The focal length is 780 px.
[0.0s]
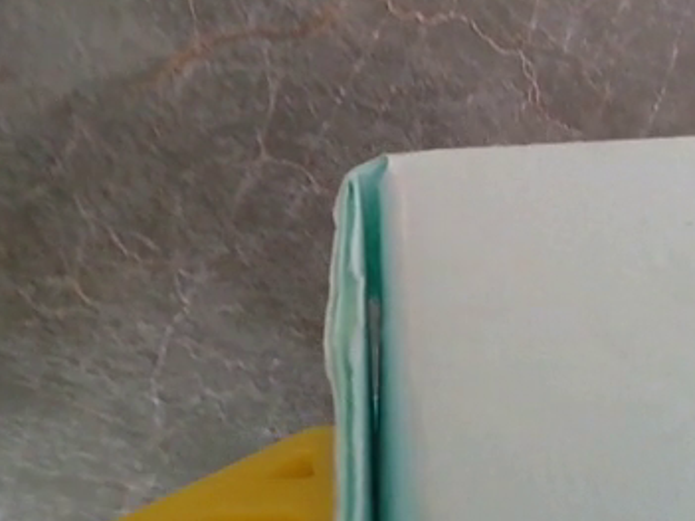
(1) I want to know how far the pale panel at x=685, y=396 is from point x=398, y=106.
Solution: 8.8 cm.
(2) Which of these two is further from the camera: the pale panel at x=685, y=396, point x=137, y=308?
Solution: Point x=137, y=308.
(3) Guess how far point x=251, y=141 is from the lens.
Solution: 12.1 cm.
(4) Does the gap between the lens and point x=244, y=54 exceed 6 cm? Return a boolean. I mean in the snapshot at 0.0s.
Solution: True
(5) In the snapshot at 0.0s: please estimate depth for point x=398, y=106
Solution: 13.3 cm.
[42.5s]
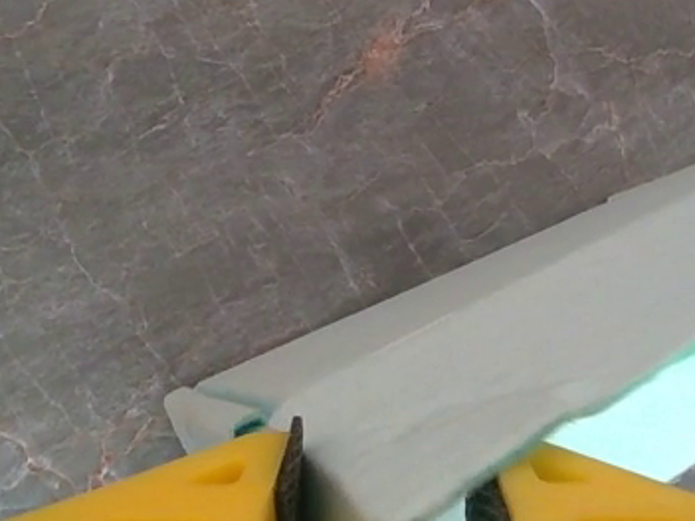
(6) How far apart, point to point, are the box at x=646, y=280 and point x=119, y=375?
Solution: 14.1 cm.
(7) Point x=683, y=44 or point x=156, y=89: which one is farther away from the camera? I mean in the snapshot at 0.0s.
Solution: Point x=683, y=44.
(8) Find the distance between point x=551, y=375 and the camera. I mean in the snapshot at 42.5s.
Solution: 9.7 cm.
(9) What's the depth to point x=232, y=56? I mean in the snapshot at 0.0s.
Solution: 11.6 cm.
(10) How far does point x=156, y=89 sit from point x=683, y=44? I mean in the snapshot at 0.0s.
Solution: 11.7 cm.
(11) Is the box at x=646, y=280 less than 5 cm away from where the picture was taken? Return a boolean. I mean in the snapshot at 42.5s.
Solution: False
